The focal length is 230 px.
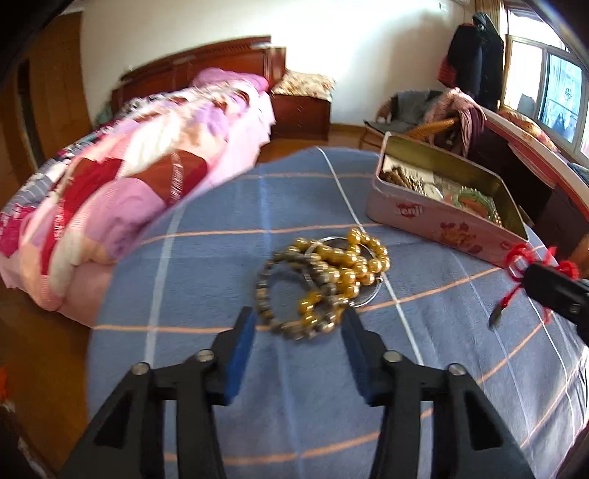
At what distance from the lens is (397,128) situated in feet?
3.41

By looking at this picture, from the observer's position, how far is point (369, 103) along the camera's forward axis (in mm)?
1922

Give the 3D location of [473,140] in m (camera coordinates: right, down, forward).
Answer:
(0.876, -0.567, 0.760)

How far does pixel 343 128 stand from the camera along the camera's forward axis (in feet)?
7.08

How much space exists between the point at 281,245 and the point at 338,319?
8.1cm

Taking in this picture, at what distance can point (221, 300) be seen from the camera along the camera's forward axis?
0.16 m

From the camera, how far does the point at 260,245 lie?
19.2 centimetres

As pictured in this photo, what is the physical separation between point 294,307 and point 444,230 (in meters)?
0.17

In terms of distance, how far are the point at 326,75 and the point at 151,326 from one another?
2.41m

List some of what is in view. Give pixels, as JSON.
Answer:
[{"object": "beaded bracelets", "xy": [328, 284]}]

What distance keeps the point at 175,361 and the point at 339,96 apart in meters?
2.50

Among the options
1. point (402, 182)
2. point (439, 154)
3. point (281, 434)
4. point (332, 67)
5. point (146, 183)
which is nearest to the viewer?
point (281, 434)

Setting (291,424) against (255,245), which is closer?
(291,424)

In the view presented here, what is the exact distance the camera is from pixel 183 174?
1.518 feet

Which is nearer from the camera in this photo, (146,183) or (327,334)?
(327,334)

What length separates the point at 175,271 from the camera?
16.4cm

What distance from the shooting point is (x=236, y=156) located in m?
0.89

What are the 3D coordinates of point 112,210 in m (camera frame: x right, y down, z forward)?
(-0.359, -0.086, 0.327)
